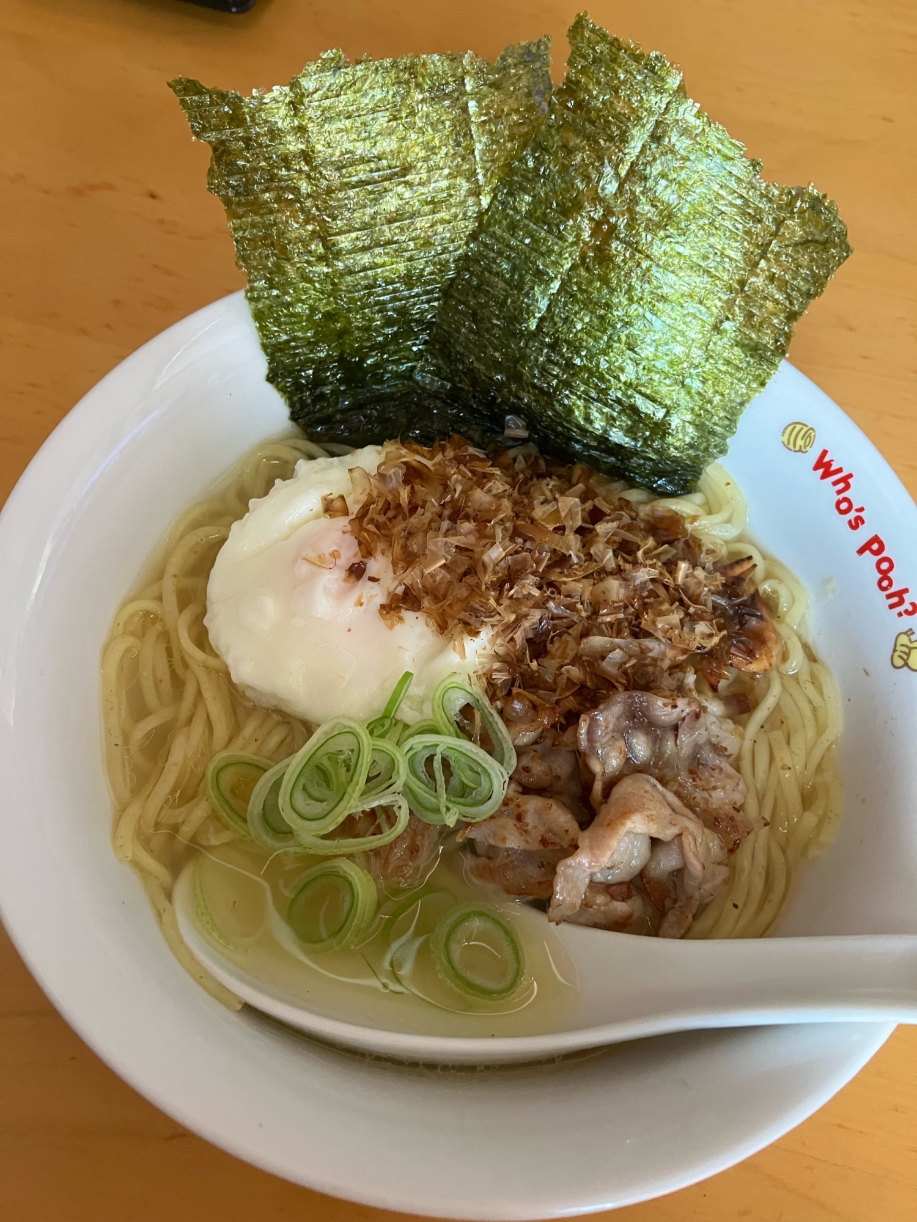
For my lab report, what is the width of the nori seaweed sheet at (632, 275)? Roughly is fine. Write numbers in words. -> Nine centimetres.
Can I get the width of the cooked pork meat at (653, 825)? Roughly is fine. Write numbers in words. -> Three centimetres.
